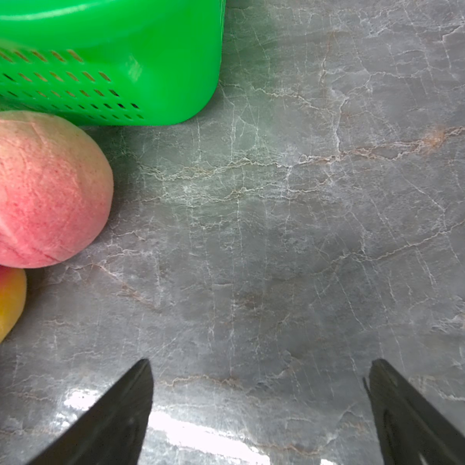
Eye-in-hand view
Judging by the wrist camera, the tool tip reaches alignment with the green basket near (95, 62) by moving up.
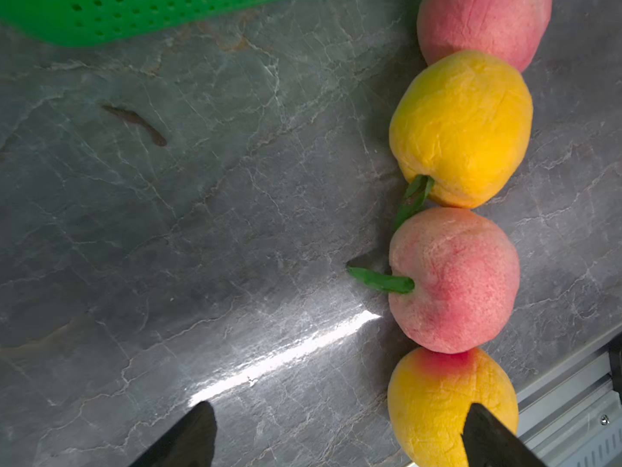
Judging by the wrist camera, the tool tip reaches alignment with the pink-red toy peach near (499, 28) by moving up.
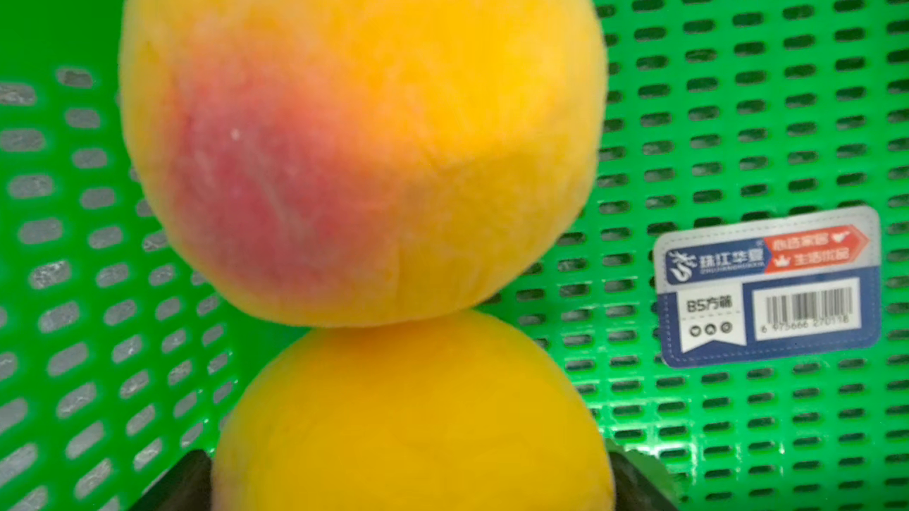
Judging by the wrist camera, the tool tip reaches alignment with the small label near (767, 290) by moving up.
